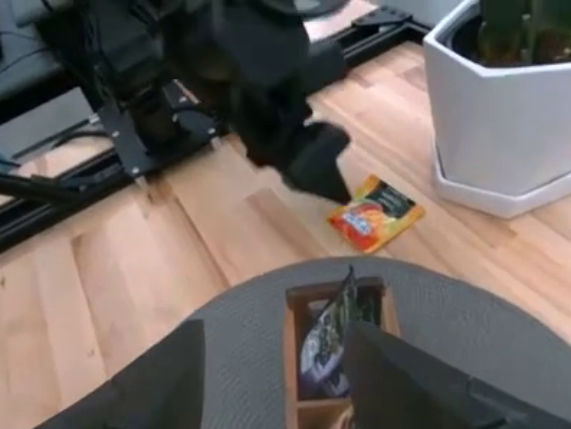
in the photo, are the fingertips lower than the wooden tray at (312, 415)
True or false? false
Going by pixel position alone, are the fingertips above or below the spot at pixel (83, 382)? above
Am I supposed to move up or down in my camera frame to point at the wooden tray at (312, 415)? down
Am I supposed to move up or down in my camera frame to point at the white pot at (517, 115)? up
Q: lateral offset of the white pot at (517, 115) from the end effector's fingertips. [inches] right 7.6 inches
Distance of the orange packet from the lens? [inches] 17.6 inches
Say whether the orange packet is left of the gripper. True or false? false
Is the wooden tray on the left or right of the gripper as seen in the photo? right
